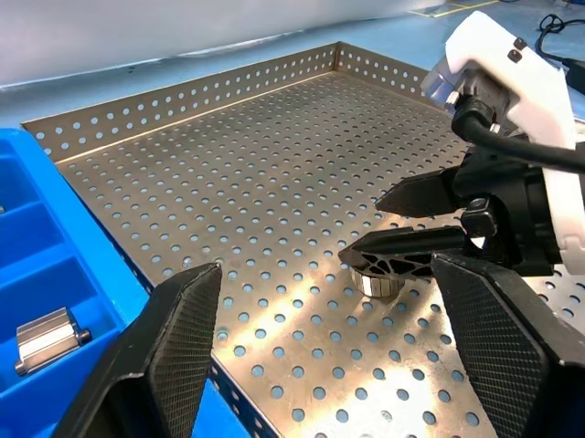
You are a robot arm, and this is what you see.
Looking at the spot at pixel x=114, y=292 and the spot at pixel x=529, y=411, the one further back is the spot at pixel x=114, y=292.
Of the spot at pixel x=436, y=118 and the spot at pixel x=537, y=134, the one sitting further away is the spot at pixel x=436, y=118.
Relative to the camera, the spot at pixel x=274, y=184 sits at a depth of 12.3 inches.
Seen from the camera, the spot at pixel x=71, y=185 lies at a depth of 11.9 inches.
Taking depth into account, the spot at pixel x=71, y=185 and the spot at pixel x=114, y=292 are 7.5 inches apart.
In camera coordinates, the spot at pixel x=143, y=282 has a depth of 9.3 inches.
